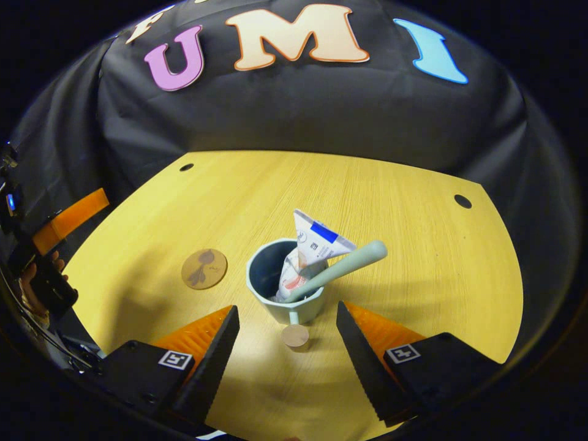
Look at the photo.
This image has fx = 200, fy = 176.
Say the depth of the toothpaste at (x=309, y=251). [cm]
Depth: 13.8 centimeters.
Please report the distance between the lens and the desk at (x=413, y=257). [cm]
The desk at (x=413, y=257) sits about 26.4 centimeters away.
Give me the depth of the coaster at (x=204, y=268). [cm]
Its depth is about 28.7 centimeters.
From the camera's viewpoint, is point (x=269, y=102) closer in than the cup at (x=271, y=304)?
no
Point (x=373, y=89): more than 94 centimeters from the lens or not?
no
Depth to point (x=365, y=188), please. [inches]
Looks like 16.2 inches.
